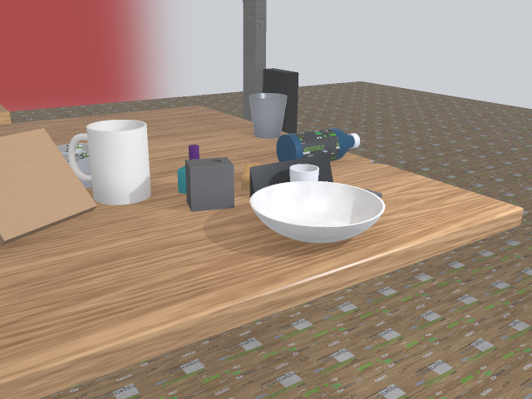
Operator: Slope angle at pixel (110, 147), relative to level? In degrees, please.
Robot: 90 deg.
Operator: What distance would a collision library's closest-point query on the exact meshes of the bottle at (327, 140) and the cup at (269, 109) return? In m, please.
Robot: 0.171 m.
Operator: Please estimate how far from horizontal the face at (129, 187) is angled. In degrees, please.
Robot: 90 deg.
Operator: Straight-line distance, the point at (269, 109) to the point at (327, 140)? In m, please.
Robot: 0.234 m.
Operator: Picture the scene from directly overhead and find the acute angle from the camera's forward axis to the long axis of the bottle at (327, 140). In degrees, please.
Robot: 56 deg.
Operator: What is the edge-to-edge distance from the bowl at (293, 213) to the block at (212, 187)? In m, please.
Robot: 0.052 m.
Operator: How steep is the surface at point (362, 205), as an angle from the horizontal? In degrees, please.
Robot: 49 deg.
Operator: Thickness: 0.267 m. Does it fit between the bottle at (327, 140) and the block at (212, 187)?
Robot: No.
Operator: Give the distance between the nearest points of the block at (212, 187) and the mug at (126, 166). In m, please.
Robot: 0.064 m.
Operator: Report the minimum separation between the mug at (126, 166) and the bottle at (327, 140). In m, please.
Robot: 0.262 m.
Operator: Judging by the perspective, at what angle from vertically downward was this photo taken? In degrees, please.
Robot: 70 deg.
